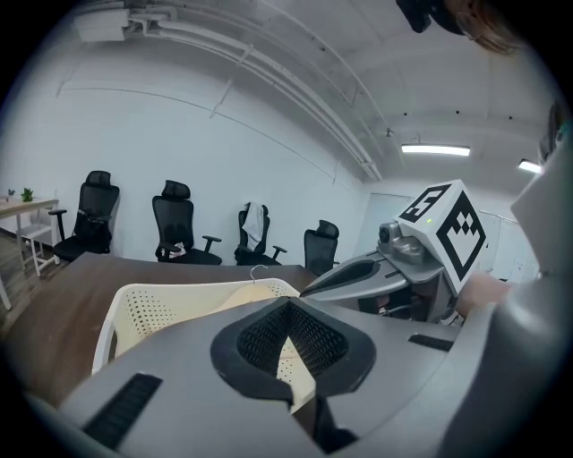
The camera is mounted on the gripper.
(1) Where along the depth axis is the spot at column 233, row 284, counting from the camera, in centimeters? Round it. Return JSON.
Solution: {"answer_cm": 28}
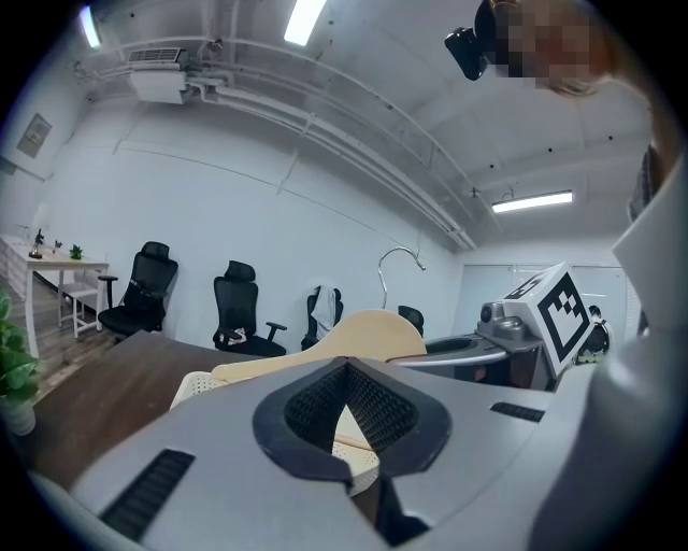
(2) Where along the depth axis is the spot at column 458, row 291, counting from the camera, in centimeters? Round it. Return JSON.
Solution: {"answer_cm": 308}
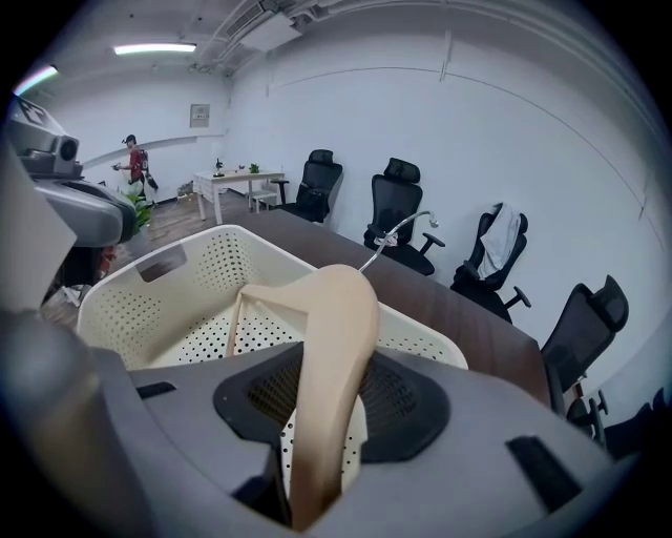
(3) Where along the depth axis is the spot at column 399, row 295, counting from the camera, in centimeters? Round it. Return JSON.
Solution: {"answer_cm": 38}
